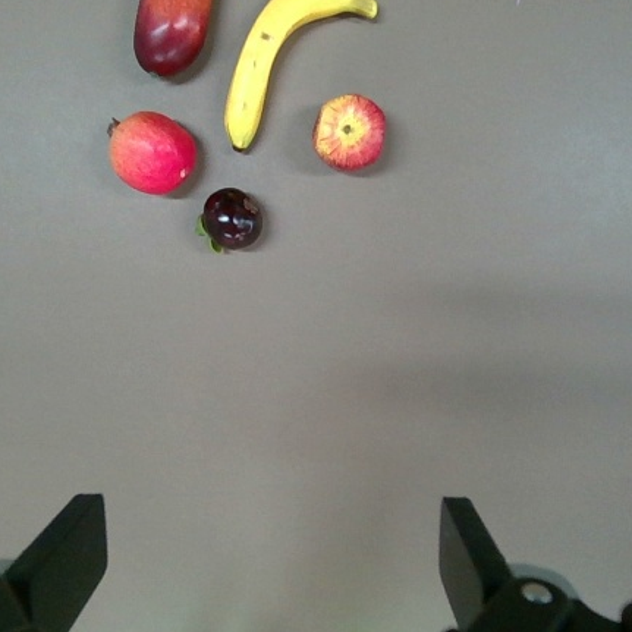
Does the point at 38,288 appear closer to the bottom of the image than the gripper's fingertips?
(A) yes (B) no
B
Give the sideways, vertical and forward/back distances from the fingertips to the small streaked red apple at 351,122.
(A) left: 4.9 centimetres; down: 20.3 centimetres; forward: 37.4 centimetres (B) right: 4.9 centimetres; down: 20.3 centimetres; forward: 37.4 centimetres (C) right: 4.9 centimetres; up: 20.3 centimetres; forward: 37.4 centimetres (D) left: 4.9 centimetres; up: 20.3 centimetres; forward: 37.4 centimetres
C
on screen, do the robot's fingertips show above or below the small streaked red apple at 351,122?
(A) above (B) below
B
